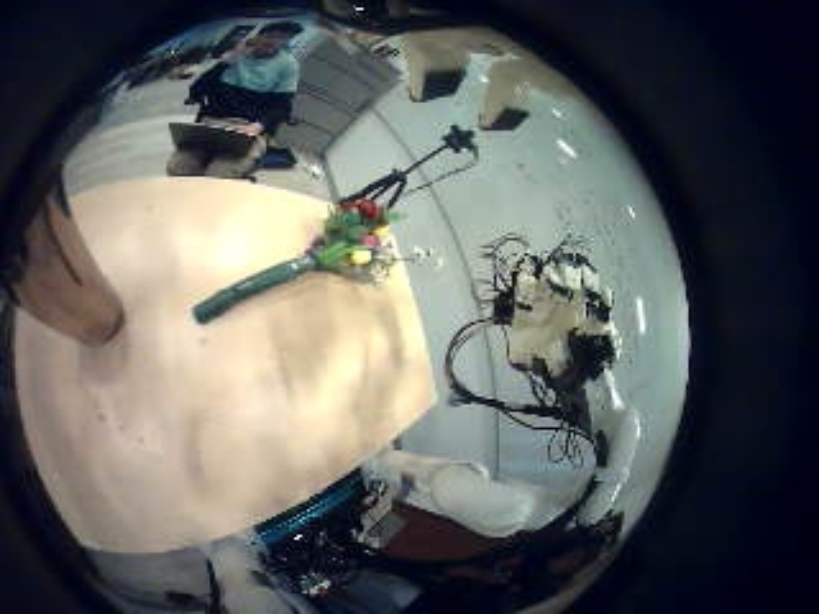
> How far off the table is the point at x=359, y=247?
It's 106 millimetres up.
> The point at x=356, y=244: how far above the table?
It's 105 millimetres up.
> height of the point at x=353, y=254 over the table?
It's 92 millimetres up.
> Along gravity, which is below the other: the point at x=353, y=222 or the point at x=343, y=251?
It's the point at x=343, y=251.
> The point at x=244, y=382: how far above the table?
Its height is 0 millimetres.
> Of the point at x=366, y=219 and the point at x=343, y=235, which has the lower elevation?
It's the point at x=343, y=235.
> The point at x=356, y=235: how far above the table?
It's 120 millimetres up.
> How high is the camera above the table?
It's 360 millimetres up.
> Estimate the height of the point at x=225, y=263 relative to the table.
It's 0 millimetres up.
